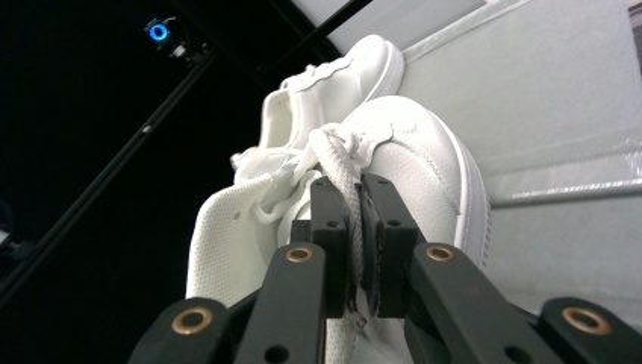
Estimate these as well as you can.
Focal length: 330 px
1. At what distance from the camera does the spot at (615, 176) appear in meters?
0.330 m
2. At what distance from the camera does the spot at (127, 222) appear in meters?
1.104 m
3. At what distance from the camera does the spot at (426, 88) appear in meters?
0.352 m
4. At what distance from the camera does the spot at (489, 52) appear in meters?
0.306 m
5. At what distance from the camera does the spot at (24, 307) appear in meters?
0.922 m
